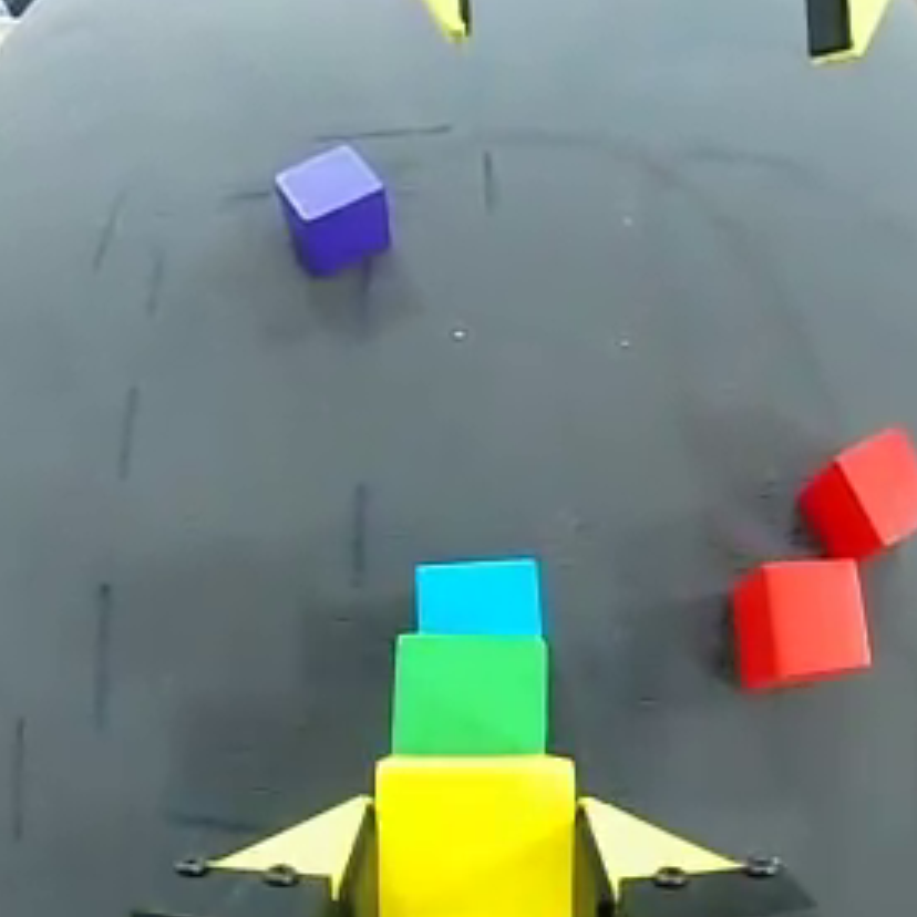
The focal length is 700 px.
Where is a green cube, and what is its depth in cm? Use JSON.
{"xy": [466, 692], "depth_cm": 13.6}
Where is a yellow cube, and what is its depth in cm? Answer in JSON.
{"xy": [476, 828], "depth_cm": 9.9}
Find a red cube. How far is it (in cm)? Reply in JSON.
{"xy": [792, 609], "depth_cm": 17.1}
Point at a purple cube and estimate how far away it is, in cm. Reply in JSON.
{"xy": [333, 204], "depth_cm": 21.1}
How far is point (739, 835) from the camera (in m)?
0.18
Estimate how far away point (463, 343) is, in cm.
22.9
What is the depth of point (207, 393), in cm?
22.3
